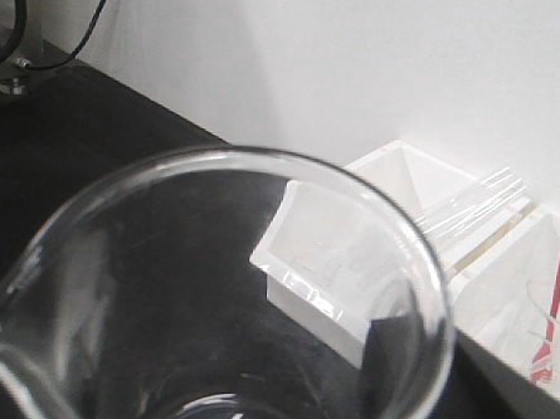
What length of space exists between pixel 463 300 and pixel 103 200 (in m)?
0.490

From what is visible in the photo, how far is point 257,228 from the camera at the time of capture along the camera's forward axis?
0.127 m

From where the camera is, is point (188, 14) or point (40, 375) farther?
point (188, 14)

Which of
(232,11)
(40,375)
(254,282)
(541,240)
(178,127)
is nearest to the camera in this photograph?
(40,375)

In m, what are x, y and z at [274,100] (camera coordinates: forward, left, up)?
(0.793, 0.006, 0.140)

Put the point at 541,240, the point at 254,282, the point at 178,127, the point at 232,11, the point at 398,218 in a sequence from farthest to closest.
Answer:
the point at 178,127 > the point at 232,11 > the point at 541,240 > the point at 254,282 > the point at 398,218

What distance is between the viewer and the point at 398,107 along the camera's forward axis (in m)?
0.685

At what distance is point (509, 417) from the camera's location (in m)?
0.085

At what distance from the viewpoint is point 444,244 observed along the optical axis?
1.977 feet

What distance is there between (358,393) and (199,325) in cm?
3.4

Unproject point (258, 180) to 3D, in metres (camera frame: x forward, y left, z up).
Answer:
(0.119, 0.004, 0.006)

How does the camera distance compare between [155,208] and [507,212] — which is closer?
[155,208]

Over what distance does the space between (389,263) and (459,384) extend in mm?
23

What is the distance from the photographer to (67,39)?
107.0cm

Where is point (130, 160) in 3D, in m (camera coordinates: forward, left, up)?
(0.828, 0.202, 0.067)

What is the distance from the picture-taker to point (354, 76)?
707 millimetres

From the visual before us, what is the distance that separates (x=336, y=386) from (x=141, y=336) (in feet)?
0.128

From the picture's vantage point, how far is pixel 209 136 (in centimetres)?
90.1

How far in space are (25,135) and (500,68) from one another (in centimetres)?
60.5

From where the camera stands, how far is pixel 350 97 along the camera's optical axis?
720 mm

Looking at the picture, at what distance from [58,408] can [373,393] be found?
0.165ft

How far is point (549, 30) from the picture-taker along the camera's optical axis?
57.0 centimetres
